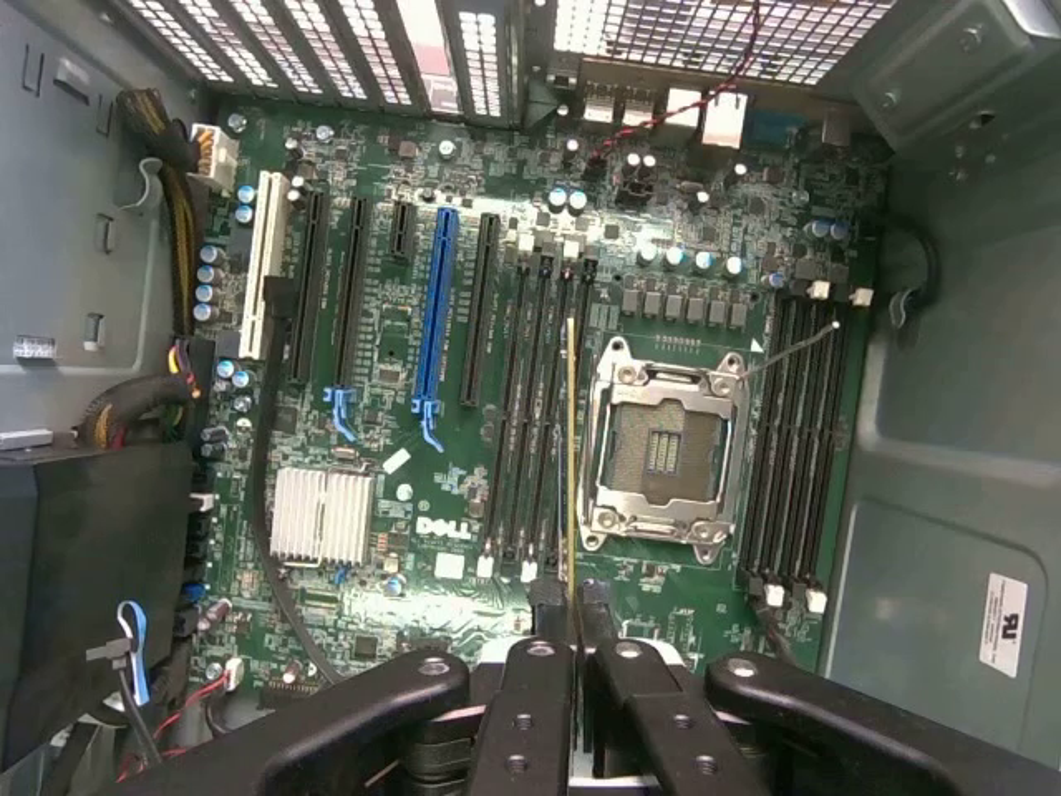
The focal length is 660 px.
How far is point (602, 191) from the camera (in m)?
0.31
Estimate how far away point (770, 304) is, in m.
0.31
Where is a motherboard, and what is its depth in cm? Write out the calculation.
Position in the image: (440, 247)
Edges: (211, 403), (852, 414)
Size in the image = sqrt((852 - 211)**2 + (414 - 403)**2) = 641 px
Real size ~ 30.9 cm
Distance from the camera = focal length * real size / size in the image = 660 * 30.9 / 641 = 31.8 cm
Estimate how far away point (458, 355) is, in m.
0.31
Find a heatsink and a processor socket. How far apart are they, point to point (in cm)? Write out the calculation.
Heatsink: at (322, 506), depth ~ 30.8 cm
Processor socket: at (665, 427), depth ~ 31.2 cm
Difference across the image ~ 16.7 cm
Depth difference = 31.2 - 30.8 = 0.4 cm
Total distance = sqrt(difference across the image**2 + depth difference**2) = sqrt(16.7**2 + 0.4**2) = 16.7 cm
